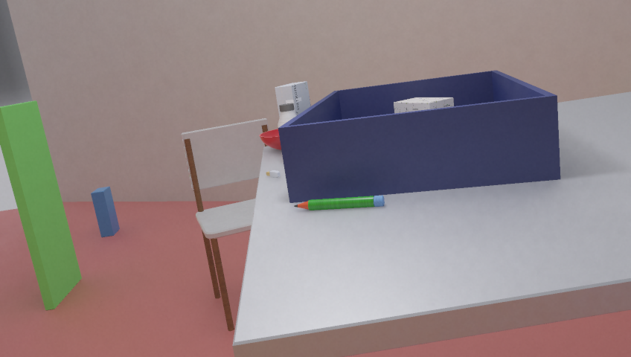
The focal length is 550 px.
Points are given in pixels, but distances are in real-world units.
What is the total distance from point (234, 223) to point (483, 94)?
136.4cm

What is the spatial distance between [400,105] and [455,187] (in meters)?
0.496

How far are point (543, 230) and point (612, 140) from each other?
474 millimetres

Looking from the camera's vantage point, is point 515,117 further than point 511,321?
Yes

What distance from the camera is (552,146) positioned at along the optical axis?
0.772 meters

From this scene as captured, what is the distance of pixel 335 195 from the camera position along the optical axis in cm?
84.6

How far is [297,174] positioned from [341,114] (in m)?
0.588

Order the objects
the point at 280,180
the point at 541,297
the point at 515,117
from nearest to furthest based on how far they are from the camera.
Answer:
the point at 541,297 → the point at 515,117 → the point at 280,180

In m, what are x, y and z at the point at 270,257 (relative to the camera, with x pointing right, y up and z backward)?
(-0.053, -0.092, -0.639)

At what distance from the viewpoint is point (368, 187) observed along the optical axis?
0.833 m

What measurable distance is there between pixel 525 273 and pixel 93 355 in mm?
2296

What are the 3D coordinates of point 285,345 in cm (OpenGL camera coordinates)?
(-2.5, -14.0, -45.9)

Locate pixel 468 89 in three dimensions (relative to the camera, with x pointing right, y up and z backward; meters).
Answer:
(0.373, 0.217, -1.336)

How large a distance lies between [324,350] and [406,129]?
0.422 meters

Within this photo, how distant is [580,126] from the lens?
1.122m

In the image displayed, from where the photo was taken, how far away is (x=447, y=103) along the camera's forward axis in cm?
121.2

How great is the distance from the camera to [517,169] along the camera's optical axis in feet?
2.585

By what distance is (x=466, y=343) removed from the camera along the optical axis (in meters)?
2.049

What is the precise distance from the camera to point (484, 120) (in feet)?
2.555

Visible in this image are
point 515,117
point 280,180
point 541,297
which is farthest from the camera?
point 280,180

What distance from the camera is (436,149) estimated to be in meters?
0.801

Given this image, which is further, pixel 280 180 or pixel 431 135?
pixel 280 180
